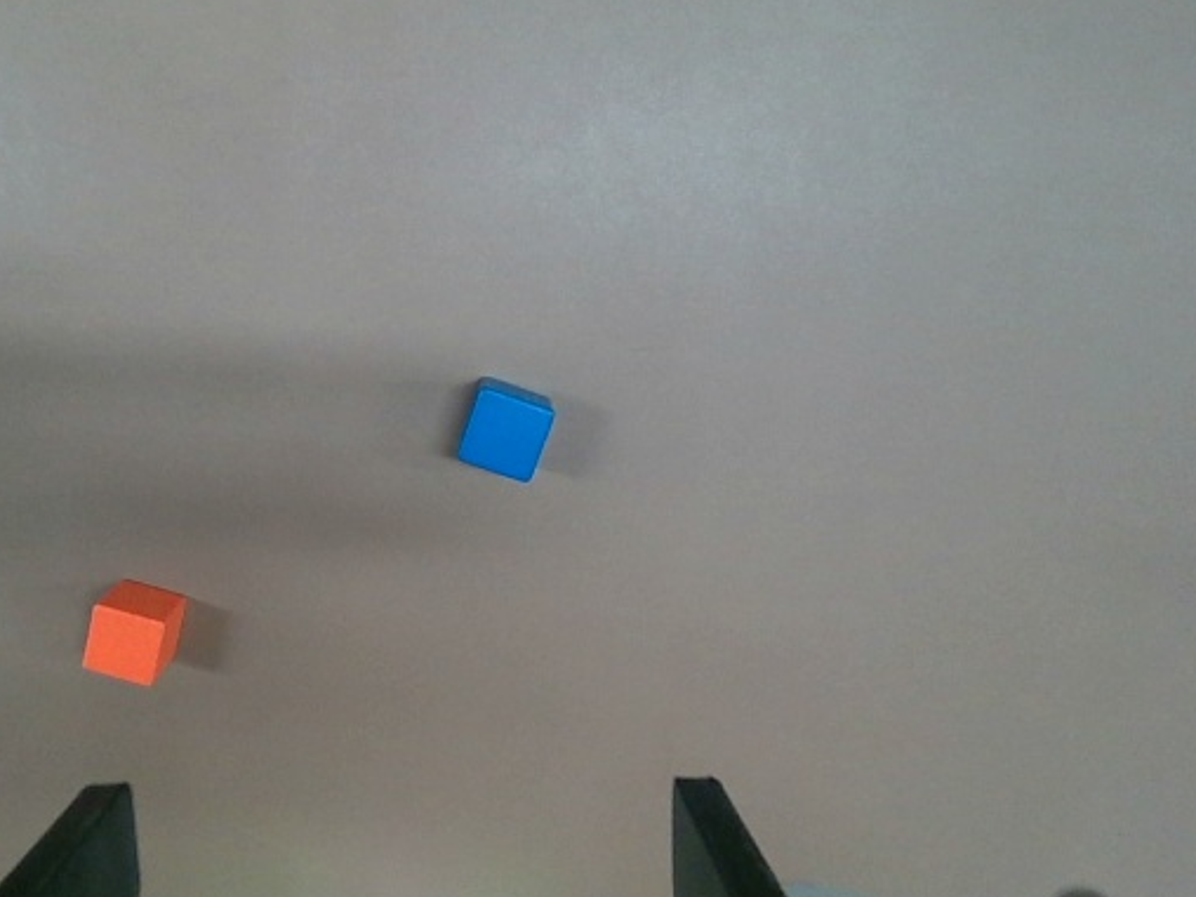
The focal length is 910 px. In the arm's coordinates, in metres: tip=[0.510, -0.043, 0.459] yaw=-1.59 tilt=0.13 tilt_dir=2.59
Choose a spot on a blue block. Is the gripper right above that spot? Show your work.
Blue block: pixel (509, 429)
Where the gripper would land: (484, 407)
Gap right in the picture: about 0.015 m
Gap up in the picture: about -0.014 m
Picture right, in the arm's axes = (cos(yaw), sin(yaw)) = (cos(-1.59), sin(-1.59)) = (-0.019, -1.000)
Picture up, in the arm's axes = (-sin(yaw), cos(yaw)) = (1.000, -0.019)
Move = gap right * picture right + gap up * picture up = 0.015 * (-0.019, -1.000) + (-0.014) * (1.000, -0.019) = (-0.014, -0.015) m
New position = tip + move = (0.510, -0.043) + (-0.014, -0.015) = (0.496, -0.058) m
Distance to move = sqrt((-0.014)^2 + (-0.015)^2) = 0.021 m
Lined up (within 0.02 m)? 0.021 >= 0.02, so no
